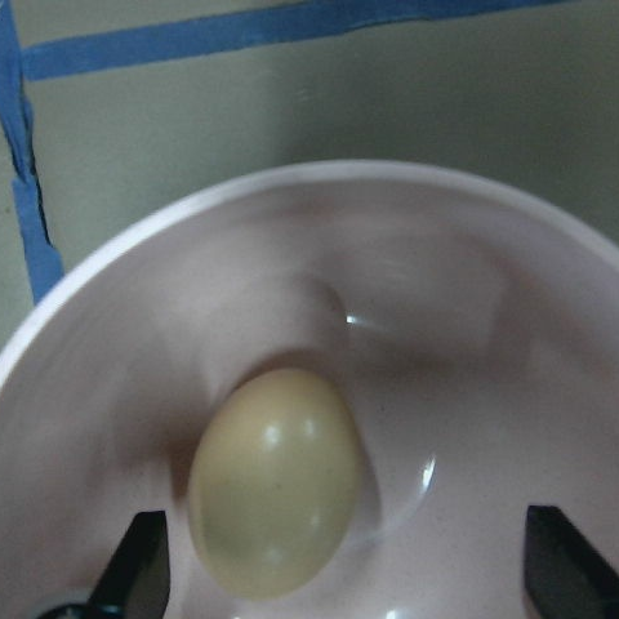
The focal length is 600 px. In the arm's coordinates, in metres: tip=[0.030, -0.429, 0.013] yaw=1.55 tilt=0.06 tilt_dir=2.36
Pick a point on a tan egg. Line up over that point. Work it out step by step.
Tan egg: pixel (274, 477)
Going straight down, the gripper lands at: (342, 526)
Gap right in the image ≈ -0.018 m
Gap up in the image ≈ 0.019 m
Image right, in the arm's axes = (cos(yaw), sin(yaw)) = (cos(1.55), sin(1.55)) = (0.021, 1.000)
Image up, in the arm's axes = (-sin(yaw), cos(yaw)) = (-1.000, 0.021)
Move = gap right * image right + gap up * image up = -0.018 * (0.021, 1.000) + 0.019 * (-1.000, 0.021) = (-0.019, -0.018) m
New position = tip + move = (0.030, -0.429) + (-0.019, -0.018) = (0.011, -0.447) m
Distance to move = sqrt((-0.019)^2 + (-0.018)^2) = 0.026 m
Lined up to begin with (within 0.02 m)? 0.026 >= 0.02, so no
